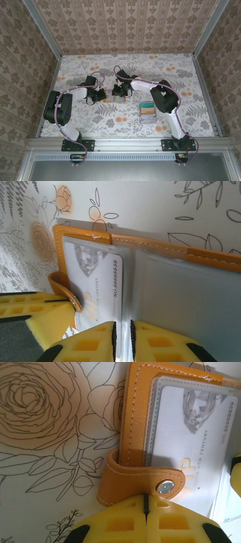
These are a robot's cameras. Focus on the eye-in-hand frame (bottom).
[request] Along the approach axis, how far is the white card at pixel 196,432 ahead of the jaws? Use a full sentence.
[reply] Ignoring sideways offset, the white card at pixel 196,432 is ahead of the fingertips along the gripper's axis by 2.0 cm.
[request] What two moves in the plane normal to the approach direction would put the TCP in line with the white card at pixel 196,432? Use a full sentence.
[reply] The in-plane displacement between the gripper axis and the white card at pixel 196,432 amounts to 2.7 cm to the right and 3.2 cm up.
